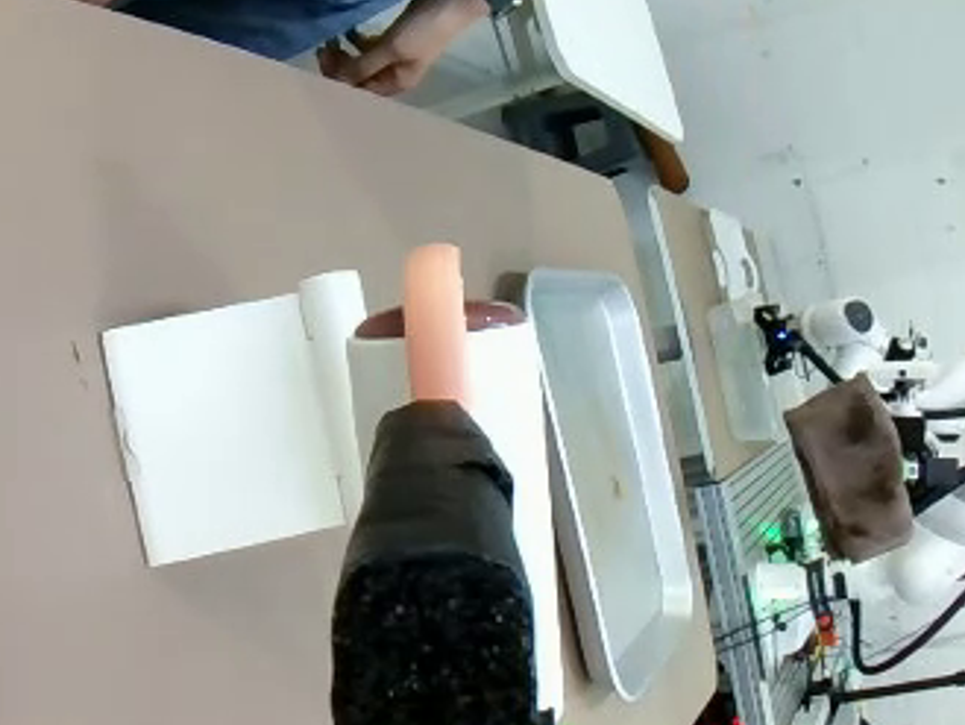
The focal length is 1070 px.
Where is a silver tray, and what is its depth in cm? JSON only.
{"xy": [626, 559], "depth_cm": 94.6}
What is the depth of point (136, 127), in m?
0.49
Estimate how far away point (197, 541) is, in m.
0.44
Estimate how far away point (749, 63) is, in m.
3.44
